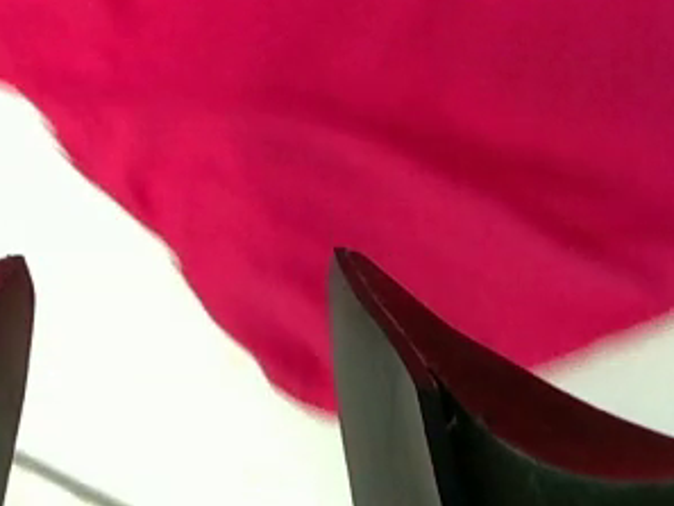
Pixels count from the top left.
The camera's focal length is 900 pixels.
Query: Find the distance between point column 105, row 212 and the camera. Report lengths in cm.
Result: 34.6
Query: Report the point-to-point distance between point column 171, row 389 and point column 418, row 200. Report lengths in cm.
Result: 16.7
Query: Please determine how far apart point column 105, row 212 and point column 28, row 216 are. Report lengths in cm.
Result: 4.7
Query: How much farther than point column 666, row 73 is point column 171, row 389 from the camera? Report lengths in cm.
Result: 16.6
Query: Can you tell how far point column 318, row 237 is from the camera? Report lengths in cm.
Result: 30.0
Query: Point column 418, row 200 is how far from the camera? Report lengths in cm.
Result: 27.5
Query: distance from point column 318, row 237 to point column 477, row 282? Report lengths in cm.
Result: 5.3
